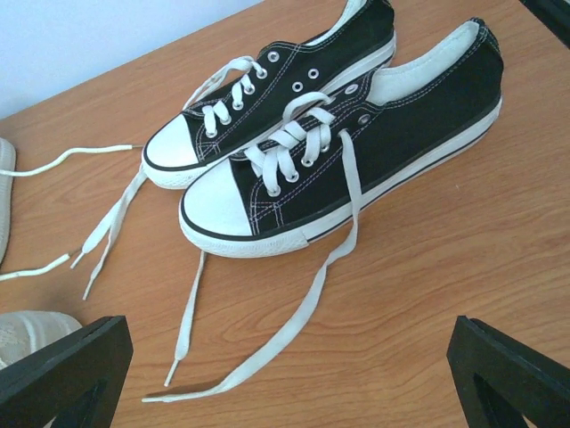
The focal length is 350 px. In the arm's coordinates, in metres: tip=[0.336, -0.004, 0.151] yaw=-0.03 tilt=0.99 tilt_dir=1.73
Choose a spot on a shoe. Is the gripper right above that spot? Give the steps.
Shoe: at (403, 119)
Spot straight below the gripper: (355, 378)
Error right in the image: about 0.053 m
Error up in the image: about 0.162 m
Image right, in the arm's axes = (cos(yaw), sin(yaw)) = (cos(-0.03), sin(-0.03)) = (1.000, -0.030)
Image up, in the arm's axes = (-sin(yaw), cos(yaw)) = (0.030, 1.000)
Move = error right * image right + error up * image up = 0.053 * (1.000, -0.030) + 0.162 * (0.030, 1.000) = (0.058, 0.160) m
New position = tip + move = (0.336, -0.004) + (0.058, 0.160) = (0.394, 0.156) m
Length of the move = sqrt(0.058^2 + 0.160^2) = 0.170 m
Lined up (within 0.02 m)? 0.170 >= 0.02, so no
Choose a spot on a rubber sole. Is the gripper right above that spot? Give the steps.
Rubber sole: at (294, 240)
Spot straight below the gripper: (355, 378)
Error right in the image: about -0.033 m
Error up in the image: about 0.089 m
Image right, in the arm's axes = (cos(yaw), sin(yaw)) = (cos(-0.03), sin(-0.03)) = (1.000, -0.030)
Image up, in the arm's axes = (-sin(yaw), cos(yaw)) = (0.030, 1.000)
Move = error right * image right + error up * image up = -0.033 * (1.000, -0.030) + 0.089 * (0.030, 1.000) = (-0.030, 0.090) m
New position = tip + move = (0.336, -0.004) + (-0.030, 0.090) = (0.306, 0.086) m
Length of the move = sqrt((-0.030)^2 + 0.090^2) = 0.095 m
Lined up (within 0.02 m)? 0.095 >= 0.02, so no
